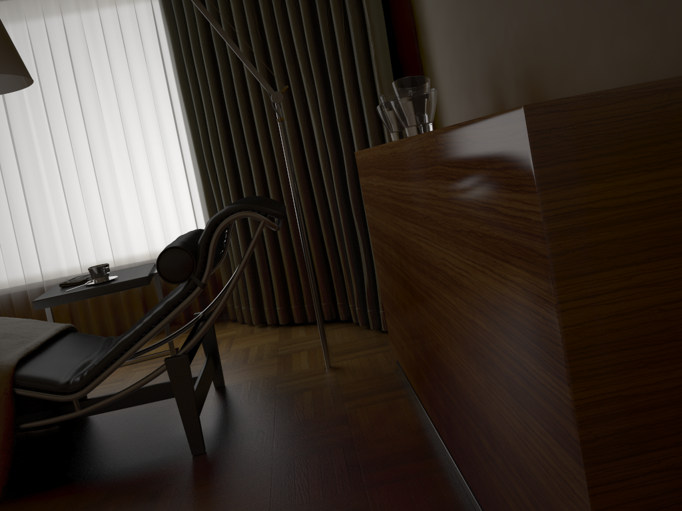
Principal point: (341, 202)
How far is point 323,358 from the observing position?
270 cm

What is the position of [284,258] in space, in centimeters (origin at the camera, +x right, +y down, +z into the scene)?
(-32, 31, 329)

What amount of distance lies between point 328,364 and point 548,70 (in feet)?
5.17

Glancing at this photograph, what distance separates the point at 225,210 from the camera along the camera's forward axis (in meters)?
1.97

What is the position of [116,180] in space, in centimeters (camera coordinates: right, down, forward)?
(-140, -14, 367)

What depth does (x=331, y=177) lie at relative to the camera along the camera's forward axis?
3.05 m

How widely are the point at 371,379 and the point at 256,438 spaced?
1.75 feet

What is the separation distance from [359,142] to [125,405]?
1.51 metres

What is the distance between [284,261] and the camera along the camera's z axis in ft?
10.8

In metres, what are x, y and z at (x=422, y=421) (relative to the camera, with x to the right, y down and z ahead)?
(0.26, 0.71, 1.90)

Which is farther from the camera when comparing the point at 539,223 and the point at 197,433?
the point at 197,433

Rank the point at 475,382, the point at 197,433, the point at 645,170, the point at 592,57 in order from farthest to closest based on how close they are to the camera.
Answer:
1. the point at 197,433
2. the point at 592,57
3. the point at 475,382
4. the point at 645,170

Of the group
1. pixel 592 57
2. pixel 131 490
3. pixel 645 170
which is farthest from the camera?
pixel 131 490

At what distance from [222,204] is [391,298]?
1.79 m

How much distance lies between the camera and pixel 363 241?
289cm

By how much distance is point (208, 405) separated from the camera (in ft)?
7.83

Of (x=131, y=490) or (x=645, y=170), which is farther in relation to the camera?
(x=131, y=490)

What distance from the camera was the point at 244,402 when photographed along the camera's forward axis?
2.35 metres

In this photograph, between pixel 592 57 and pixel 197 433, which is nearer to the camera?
pixel 592 57

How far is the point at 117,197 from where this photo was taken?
12.1ft

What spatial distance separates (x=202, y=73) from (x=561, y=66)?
2.44 metres

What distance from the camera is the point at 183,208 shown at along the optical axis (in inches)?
147

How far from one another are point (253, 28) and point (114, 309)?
6.46 ft
